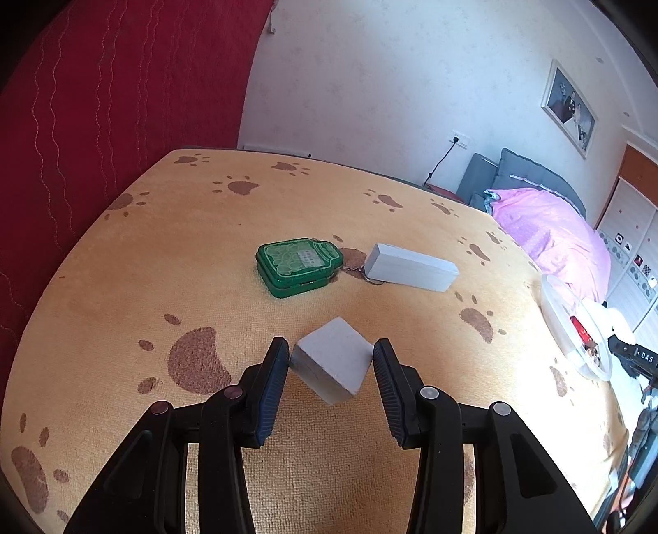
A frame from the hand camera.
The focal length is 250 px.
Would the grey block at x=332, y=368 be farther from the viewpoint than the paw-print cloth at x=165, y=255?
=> No.
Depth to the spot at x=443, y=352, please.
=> 0.180 metres.
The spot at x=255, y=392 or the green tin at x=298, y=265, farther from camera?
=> The green tin at x=298, y=265.
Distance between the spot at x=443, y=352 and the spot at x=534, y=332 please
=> 0.182 metres.
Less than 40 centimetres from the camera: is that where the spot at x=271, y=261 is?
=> Yes.
